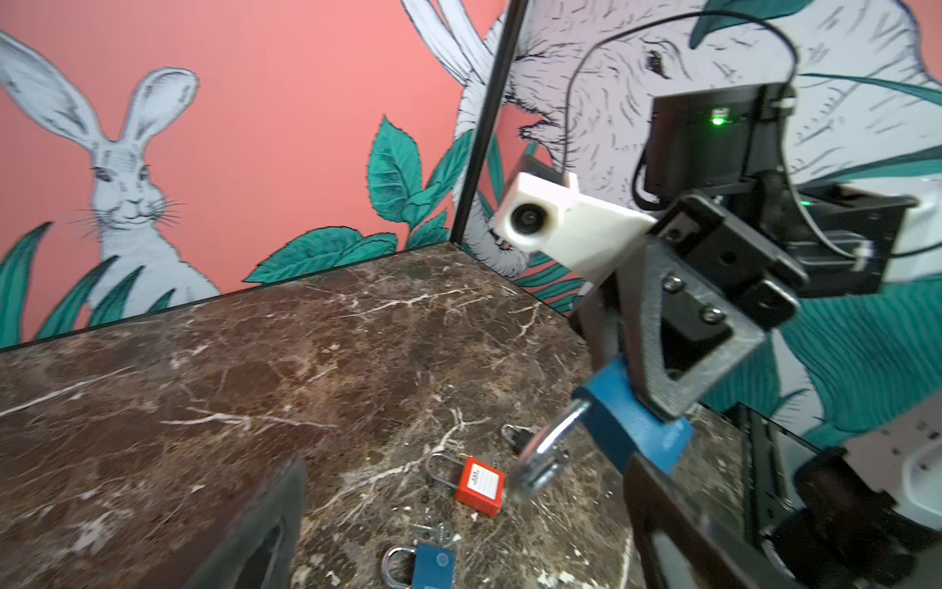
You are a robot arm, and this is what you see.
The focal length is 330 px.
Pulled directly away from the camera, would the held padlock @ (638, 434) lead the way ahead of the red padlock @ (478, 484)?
no

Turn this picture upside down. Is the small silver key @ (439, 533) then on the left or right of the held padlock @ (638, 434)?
right

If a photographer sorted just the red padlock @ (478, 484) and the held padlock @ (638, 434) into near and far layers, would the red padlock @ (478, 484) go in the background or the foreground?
the background

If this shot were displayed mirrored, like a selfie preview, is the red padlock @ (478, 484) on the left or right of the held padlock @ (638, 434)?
right

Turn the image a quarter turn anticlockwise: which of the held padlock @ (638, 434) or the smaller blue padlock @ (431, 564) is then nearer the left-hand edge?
the held padlock

